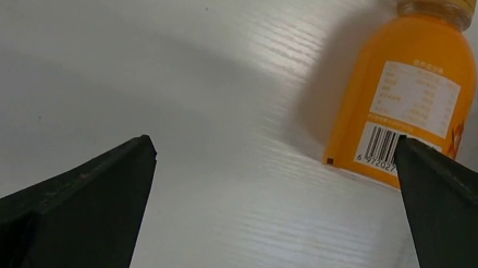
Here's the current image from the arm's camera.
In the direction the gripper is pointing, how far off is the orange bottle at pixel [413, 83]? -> 4.8 centimeters or so.
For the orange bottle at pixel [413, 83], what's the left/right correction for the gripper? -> I'd say 6.3 centimeters to the right.
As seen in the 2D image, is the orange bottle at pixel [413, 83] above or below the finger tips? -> The orange bottle at pixel [413, 83] appears above the finger tips in the 2D image.
